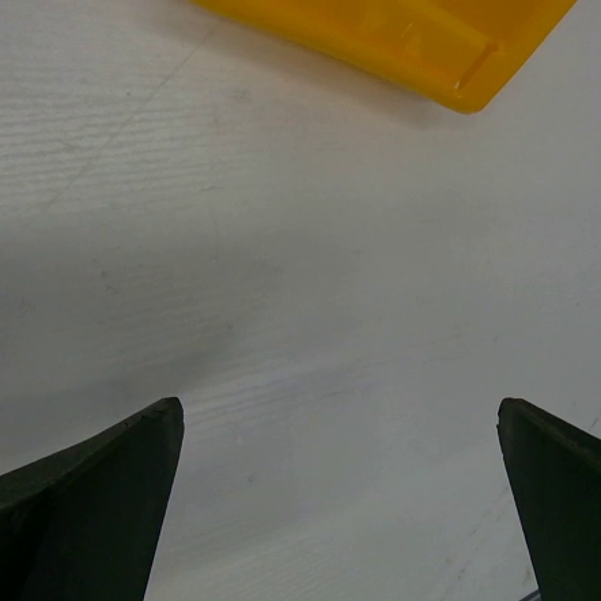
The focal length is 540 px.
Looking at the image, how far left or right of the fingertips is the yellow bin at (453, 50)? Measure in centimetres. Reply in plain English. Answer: With respect to the gripper tips, the lateral displacement of the yellow bin at (453, 50) is 3.9 cm right.
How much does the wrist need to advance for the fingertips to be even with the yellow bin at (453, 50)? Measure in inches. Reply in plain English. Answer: Moving straight along its axis, the tool tip reaches the level of the yellow bin at (453, 50) after 4.8 in.
